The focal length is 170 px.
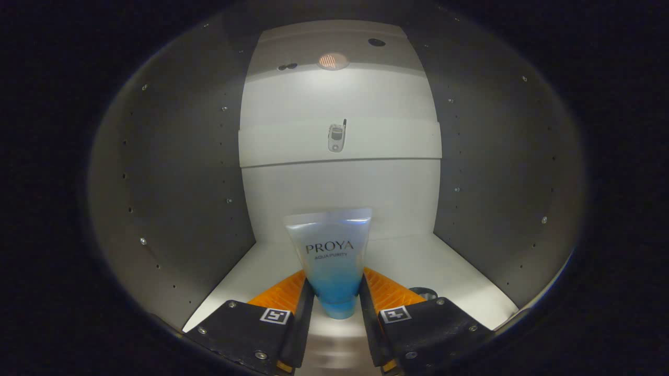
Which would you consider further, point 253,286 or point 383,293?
point 253,286

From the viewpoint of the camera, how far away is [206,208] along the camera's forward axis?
169 millimetres

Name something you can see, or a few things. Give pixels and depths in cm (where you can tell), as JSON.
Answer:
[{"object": "round light", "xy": [332, 61]}, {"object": "small flip phone", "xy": [336, 137], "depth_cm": 24.6}, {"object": "cabinet", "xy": [177, 177]}, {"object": "white shelf floor", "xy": [449, 271], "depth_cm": 17.0}, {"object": "translucent blue tube", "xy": [332, 261], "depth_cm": 9.5}]

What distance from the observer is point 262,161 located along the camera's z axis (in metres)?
0.250

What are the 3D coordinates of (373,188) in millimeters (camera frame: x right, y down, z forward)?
(54, -12, 264)

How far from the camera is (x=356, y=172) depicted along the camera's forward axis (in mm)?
258

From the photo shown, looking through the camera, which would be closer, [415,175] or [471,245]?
[471,245]

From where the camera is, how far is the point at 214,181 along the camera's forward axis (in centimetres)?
18.7

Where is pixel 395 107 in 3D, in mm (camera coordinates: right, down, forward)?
(93, -164, 237)

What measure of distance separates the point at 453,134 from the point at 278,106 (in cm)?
28.2

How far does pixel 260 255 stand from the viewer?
0.794 feet

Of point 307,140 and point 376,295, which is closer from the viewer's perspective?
point 376,295

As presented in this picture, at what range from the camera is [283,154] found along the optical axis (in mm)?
249

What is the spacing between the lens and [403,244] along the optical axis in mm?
262

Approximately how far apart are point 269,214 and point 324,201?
99 millimetres

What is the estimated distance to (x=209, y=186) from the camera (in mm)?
177

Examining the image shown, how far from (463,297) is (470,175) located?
17.8cm

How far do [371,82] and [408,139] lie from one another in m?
0.131
